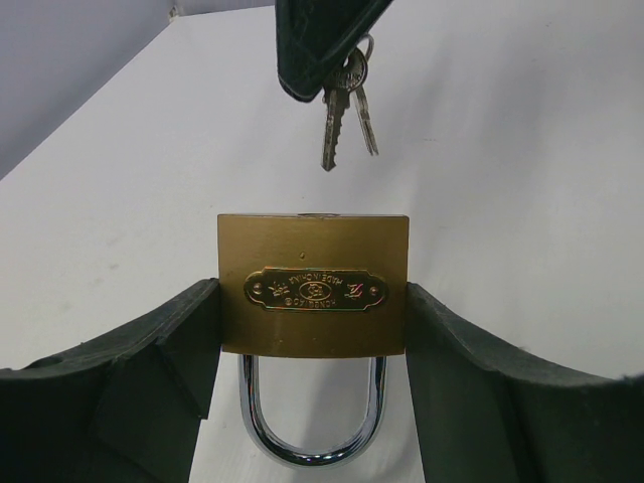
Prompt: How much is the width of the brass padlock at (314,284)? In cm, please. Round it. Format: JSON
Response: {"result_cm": 6}

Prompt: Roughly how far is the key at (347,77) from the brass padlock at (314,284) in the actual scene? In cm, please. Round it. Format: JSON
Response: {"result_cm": 7}

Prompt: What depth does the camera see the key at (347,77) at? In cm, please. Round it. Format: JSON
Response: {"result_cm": 14}

